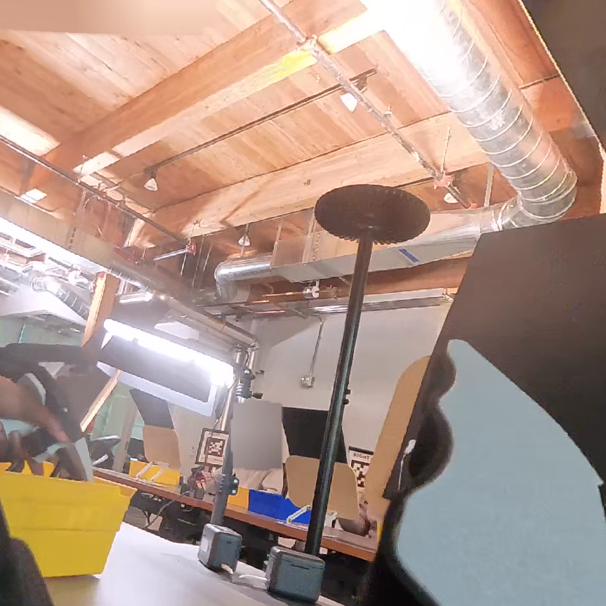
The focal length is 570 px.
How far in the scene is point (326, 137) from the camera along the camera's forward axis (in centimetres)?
448.4

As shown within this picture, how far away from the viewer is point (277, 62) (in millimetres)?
3263

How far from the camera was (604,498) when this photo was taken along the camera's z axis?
89mm

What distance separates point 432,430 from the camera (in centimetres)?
10.0

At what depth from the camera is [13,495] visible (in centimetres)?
45.8

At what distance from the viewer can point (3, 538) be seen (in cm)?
6.5

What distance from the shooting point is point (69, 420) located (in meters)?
0.568

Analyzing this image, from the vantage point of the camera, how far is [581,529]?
82 millimetres
